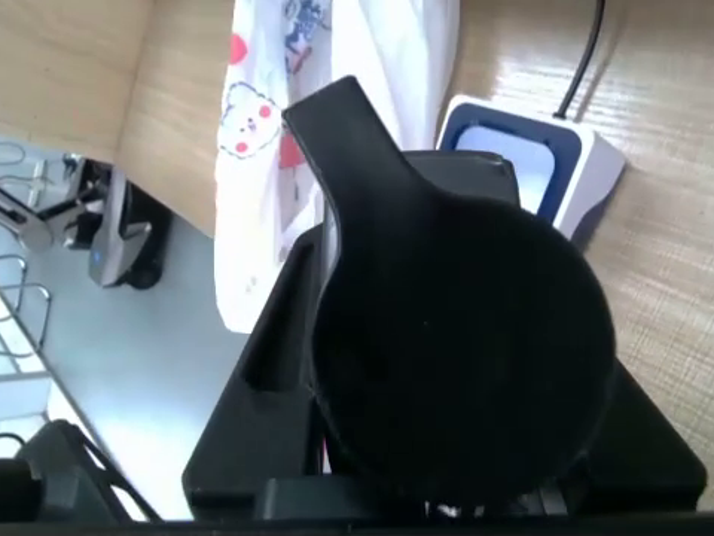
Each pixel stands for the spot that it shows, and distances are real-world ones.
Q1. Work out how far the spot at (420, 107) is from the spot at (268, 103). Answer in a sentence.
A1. Measured point to point, the spot at (420, 107) and the spot at (268, 103) are 176 mm apart.

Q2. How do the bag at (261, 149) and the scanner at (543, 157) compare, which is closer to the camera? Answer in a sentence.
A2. Measured from the camera, the closer of the bag at (261, 149) and the scanner at (543, 157) is the scanner.

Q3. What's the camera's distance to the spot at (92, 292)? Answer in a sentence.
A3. Measured from the camera, the spot at (92, 292) is 2462 mm away.

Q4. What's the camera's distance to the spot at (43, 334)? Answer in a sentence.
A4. The distance from the camera to the spot at (43, 334) is 2852 mm.

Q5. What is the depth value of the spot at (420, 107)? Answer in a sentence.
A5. The scene depth at the spot at (420, 107) is 332 mm.

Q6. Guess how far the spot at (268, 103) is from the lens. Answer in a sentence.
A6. Looking through the camera, the spot at (268, 103) is about 449 mm away.

